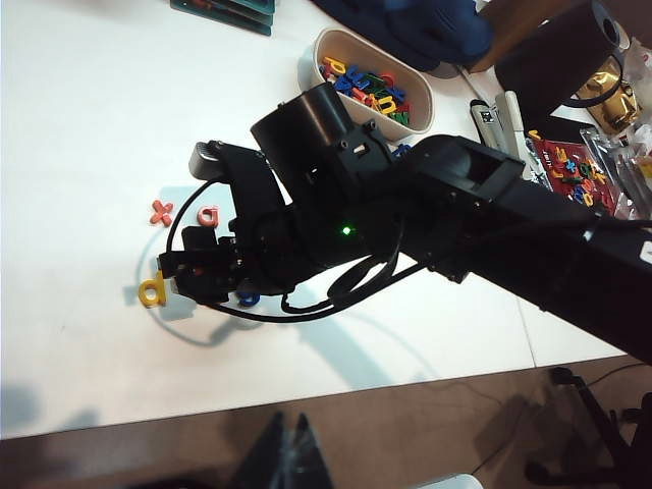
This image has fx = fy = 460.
[INFO] camera depth of the point at <488, 459>: 1446 millimeters
[INFO] nearest to cam (the point at <40, 445>|the point at <626, 437>): the point at <40, 445>
[INFO] the point at <480, 78> z distance from camera: 828 millimeters
[INFO] d(the point at <480, 78>, the point at <626, 437>): 1629 millimeters
[INFO] farthest of the point at <321, 130> and the point at <623, 277>: the point at <321, 130>
[INFO] viewer distance to the point at <119, 260>: 435 millimeters
